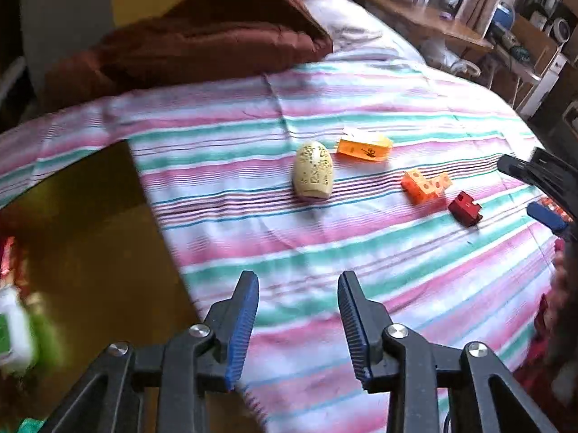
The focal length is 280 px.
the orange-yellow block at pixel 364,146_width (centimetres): 3.5
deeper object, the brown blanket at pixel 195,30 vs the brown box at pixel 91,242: brown blanket
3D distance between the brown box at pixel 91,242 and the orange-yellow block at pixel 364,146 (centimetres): 31.8
